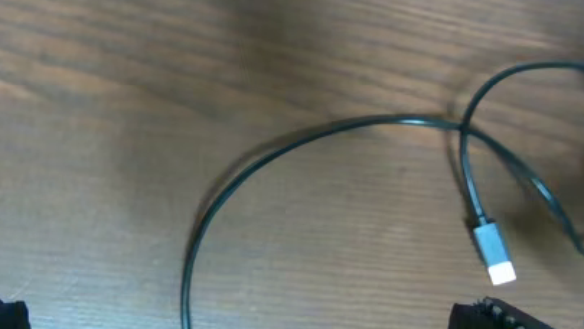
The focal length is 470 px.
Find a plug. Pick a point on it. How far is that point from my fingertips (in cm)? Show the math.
Where the fingertips would meet: pixel (238, 326), depth ≈ 9.5 cm
Plug: pixel (490, 244), depth ≈ 27.9 cm
Forward = object depth − fingertip depth = 27.9 − 9.5 = 18.4 cm
Right of the fingertips ≈ 14.9 cm
Down from the fingertips ≈ 1.6 cm
Distance = √(forward² + right² + down²) = √(18.4² + 14.9² + 1.6²) = 23.7 cm
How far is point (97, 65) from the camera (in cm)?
26.7
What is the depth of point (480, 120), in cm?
30.2
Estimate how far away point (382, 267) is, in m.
0.275
